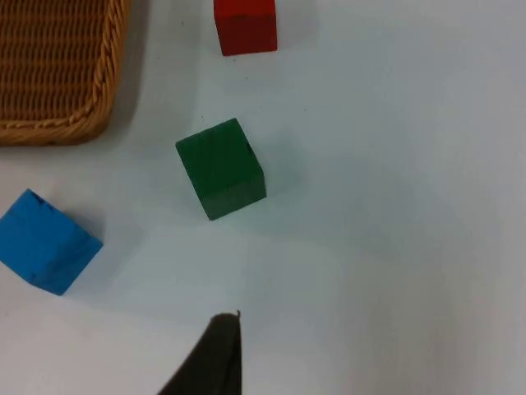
- To move the red cube located at column 245, row 25 onto the spot of the blue cube located at column 43, row 240 by the shortest path, which way does it go in the image, right or left?
- Left
- A tight bounding box around the green cube located at column 220, row 169 must grow to also include the blue cube located at column 43, row 240. Which side edge has to be pushed outward, the left or right one?
- Left
